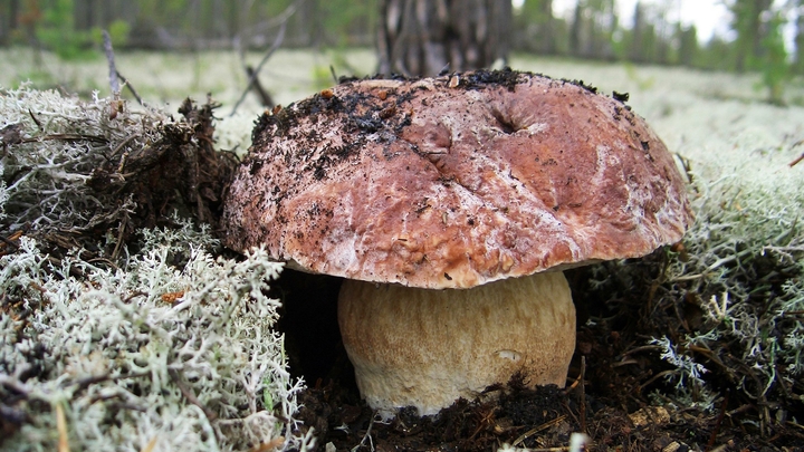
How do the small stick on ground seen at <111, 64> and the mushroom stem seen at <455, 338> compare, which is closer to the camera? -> The mushroom stem.
